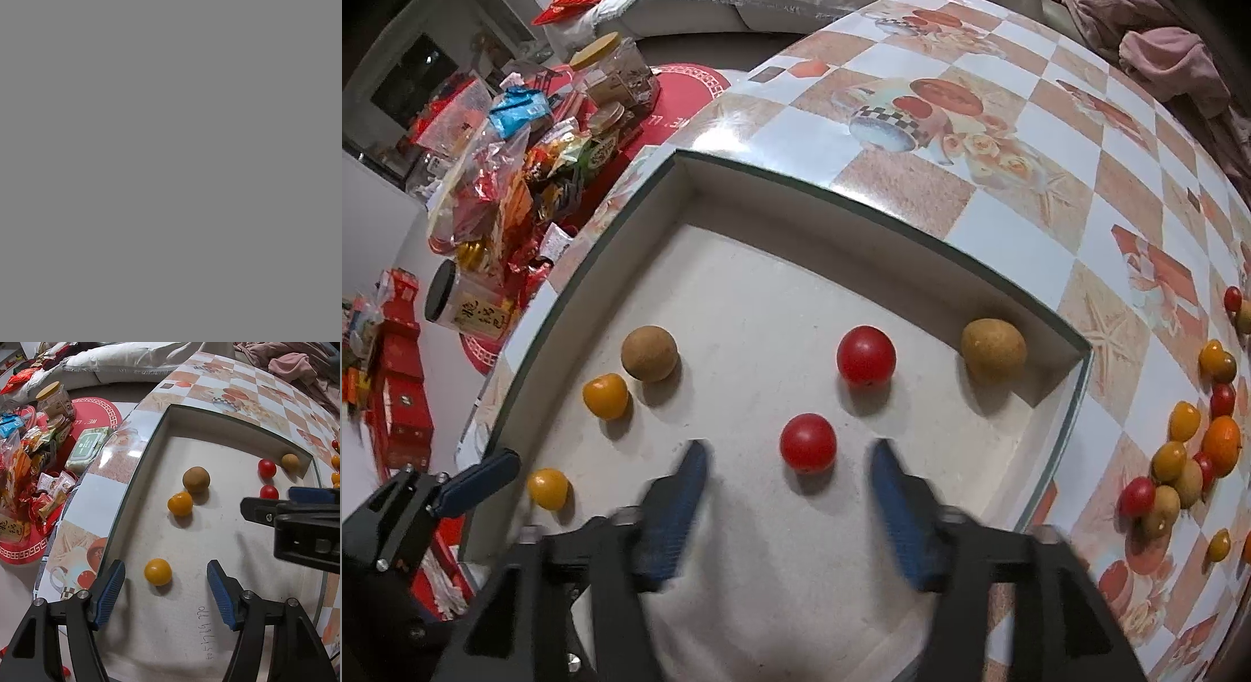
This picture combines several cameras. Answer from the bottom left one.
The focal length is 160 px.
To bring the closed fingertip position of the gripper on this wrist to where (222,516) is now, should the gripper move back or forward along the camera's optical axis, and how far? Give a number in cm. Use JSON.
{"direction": "forward", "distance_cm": 2.0}

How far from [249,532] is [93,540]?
0.15m

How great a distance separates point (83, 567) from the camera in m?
0.14

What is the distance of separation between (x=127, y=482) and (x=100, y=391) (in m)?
1.55

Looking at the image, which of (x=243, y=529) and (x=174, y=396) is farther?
(x=174, y=396)

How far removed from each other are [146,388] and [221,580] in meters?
1.49

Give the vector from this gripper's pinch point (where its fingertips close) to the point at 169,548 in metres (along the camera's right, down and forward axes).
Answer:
(0.003, -0.009, 0.010)

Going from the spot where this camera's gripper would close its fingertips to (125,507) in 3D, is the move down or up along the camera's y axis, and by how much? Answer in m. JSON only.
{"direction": "up", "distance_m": 0.045}

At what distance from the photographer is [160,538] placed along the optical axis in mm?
142

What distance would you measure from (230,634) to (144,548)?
0.378 feet

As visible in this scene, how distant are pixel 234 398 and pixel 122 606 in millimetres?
351

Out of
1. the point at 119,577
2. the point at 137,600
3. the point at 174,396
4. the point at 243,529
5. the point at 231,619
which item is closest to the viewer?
the point at 231,619

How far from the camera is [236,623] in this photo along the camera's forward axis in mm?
58

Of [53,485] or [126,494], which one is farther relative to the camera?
[53,485]

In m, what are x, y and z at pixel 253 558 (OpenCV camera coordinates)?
(0.080, 0.043, 0.134)

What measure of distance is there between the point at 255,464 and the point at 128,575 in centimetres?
18.7

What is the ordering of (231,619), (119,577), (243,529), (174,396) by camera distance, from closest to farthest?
(231,619)
(119,577)
(243,529)
(174,396)

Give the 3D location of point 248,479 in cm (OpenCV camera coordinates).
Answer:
(8.8, -3.8, 16.5)

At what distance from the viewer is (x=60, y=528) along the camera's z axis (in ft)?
0.49

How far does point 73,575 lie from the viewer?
0.13 metres

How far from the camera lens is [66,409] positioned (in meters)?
0.43

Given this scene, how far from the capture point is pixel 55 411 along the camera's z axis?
0.40 metres

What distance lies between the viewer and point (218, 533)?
14.2 cm

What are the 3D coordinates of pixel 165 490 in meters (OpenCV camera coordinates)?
(-0.004, -0.021, 0.160)

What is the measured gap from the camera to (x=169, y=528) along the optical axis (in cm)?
14.5

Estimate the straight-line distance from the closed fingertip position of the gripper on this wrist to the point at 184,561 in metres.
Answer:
0.02

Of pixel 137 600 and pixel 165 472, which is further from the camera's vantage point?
pixel 165 472
